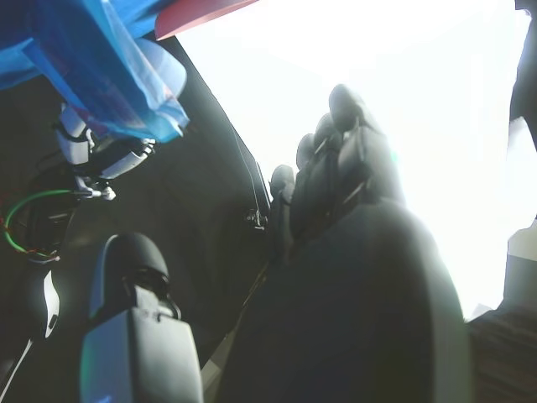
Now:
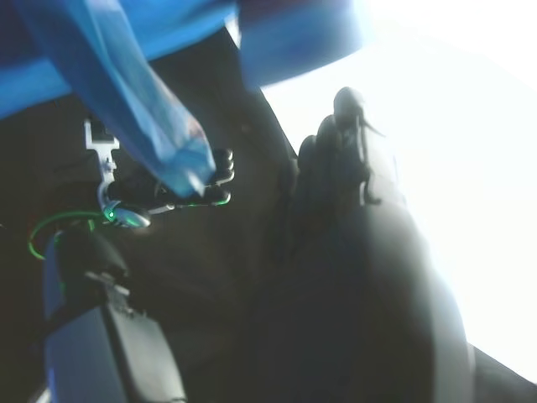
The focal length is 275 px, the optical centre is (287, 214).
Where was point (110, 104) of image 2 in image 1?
[111, 70]
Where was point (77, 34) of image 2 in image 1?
[90, 19]
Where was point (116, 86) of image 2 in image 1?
[117, 56]
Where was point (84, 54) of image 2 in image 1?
[93, 34]
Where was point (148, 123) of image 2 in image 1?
[140, 83]
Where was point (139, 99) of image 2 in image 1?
[133, 66]
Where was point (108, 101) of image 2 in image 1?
[110, 67]
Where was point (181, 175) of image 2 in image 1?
[164, 121]
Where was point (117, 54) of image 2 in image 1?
[117, 35]
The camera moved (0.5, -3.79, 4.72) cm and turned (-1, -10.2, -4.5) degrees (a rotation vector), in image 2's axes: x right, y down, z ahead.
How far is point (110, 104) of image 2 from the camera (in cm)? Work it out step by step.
Match in image 1: (111, 70)
Lens distortion: small
Without the rotation = (111, 70) rotated by (1, 10.2, 4.5) degrees = (183, 66)
Shift in x = 183 - 110 = 73 px
Pixels from centre = 183 - 287 = -104 px
Depth = (focal length * move right - pixels from centre * move ahead) / shift = (275 * 0.5 - (-104) * 4.72) / 73 = (137.5 - (-490.88)) / 73 = 628.38 / 73 = 8.6 cm
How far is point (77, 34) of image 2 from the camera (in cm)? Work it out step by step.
Match in image 1: (90, 19)
Lens distortion: small
Without the rotation = (90, 19) rotated by (1, 10.2, 4.5) degrees = (168, 19)
Shift in x = 168 - 77 = 91 px
Pixels from centre = 168 - 287 = -119 px
Depth = (focal length * move right - pixels from centre * move ahead) / shift = (275 * 0.5 - (-119) * 4.72) / 91 = (137.5 - (-561.68)) / 91 = 699.18 / 91 = 7.7 cm
